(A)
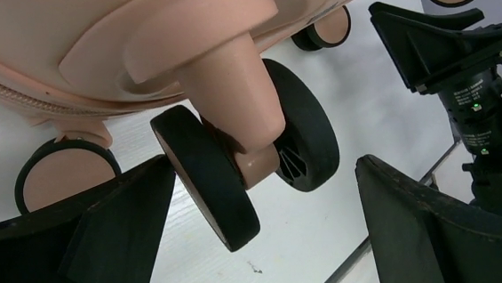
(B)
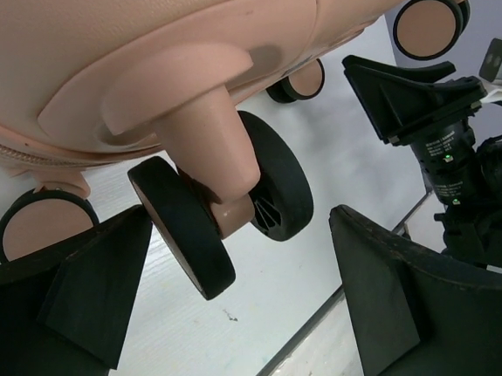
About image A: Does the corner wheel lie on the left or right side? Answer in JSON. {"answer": "left"}
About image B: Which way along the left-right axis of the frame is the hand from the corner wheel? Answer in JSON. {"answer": "right"}
